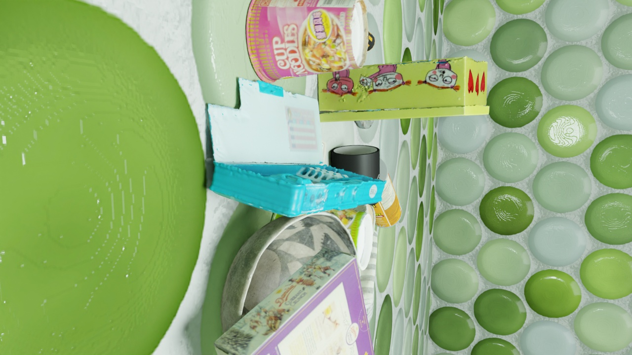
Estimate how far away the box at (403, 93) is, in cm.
65.0
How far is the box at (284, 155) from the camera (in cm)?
48.7
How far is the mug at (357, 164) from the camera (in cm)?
76.1
